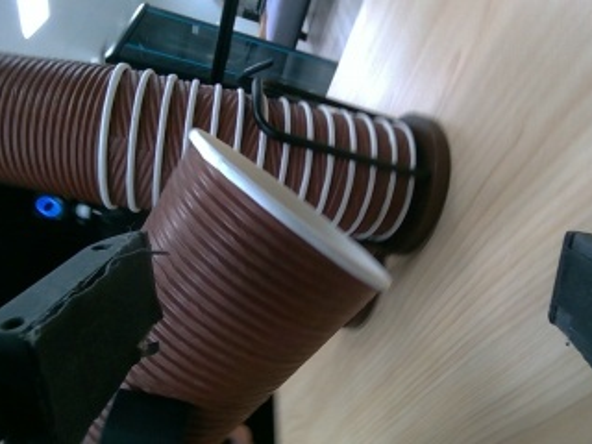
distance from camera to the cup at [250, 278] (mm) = 111
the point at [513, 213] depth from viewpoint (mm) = 199
